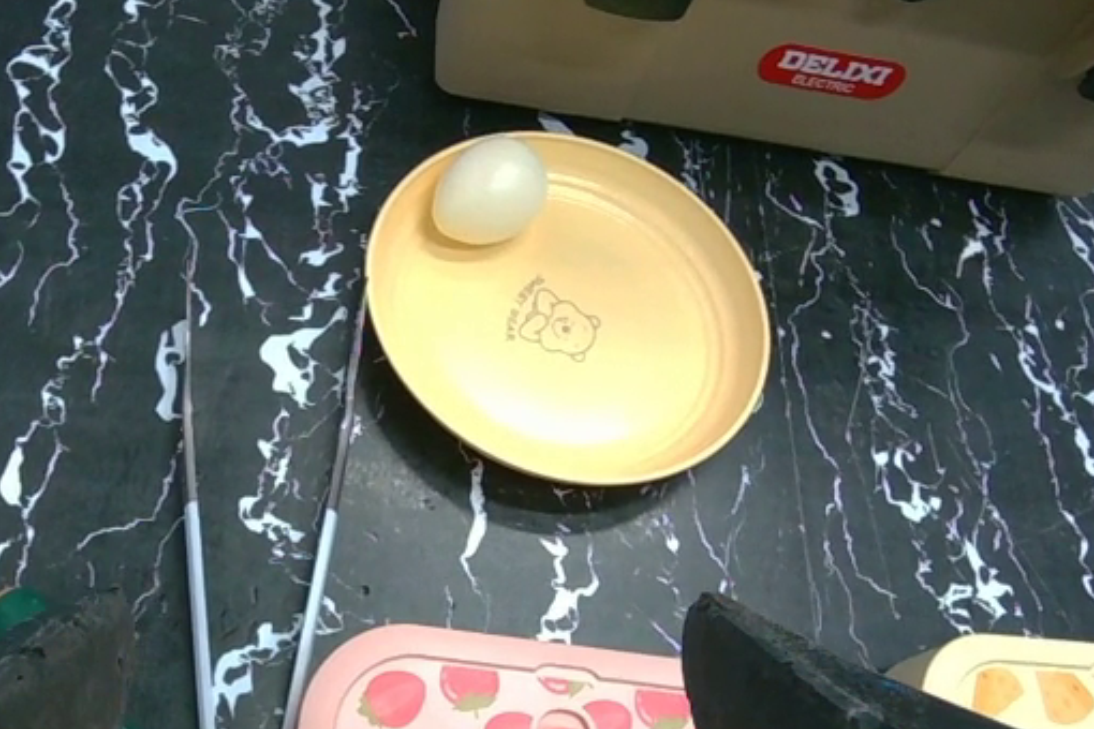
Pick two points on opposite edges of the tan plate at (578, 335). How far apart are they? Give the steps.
True span ~ 20.0 cm
Opposite edges: (378, 215), (756, 404)
Span in the image = sqrt((756 - 378)**2 + (404 - 215)**2) = 423 px
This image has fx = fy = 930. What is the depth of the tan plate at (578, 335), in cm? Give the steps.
Distance from the camera = focal length * true span / span in the image = 930 * 20.0 / 423 = 44.0 cm
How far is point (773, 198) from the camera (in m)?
0.527
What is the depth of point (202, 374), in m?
0.420
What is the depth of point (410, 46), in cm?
52.3
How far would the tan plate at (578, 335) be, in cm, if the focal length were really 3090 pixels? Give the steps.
Distance from the camera = focal length * true span / span in the image = 3090 * 20.0 / 423 = 146.1 cm
